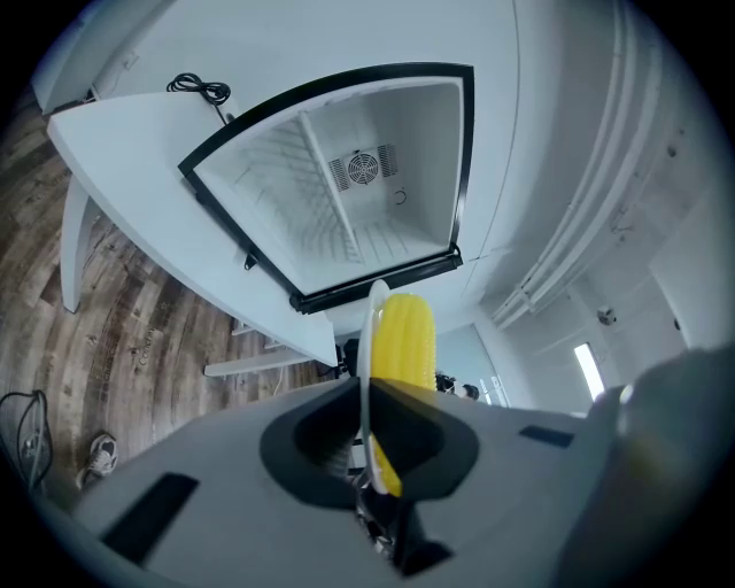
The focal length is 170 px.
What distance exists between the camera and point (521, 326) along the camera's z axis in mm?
2361

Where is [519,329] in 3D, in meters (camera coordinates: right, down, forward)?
(2.616, 0.600, 2.364)

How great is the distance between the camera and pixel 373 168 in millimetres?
409

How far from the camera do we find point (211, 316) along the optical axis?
2.703 feet

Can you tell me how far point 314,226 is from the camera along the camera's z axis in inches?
20.64

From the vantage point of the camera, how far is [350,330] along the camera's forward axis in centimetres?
237.1

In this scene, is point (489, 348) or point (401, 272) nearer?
point (401, 272)

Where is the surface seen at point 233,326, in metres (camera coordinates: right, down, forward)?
(-0.877, 0.217, 0.971)

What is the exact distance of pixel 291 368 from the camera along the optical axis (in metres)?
1.43

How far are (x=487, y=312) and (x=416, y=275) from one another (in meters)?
3.02

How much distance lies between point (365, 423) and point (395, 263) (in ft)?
1.28

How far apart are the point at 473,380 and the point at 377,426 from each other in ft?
10.18

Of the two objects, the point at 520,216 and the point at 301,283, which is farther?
the point at 520,216

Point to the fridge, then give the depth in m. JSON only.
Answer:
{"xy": [346, 185], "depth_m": 0.441}

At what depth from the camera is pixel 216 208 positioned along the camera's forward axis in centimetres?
22.1

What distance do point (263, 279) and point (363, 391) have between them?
0.37 meters

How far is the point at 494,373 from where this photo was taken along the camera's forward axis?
2264 millimetres

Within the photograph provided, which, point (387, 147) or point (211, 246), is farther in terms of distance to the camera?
point (387, 147)

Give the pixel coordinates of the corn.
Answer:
(404, 339)
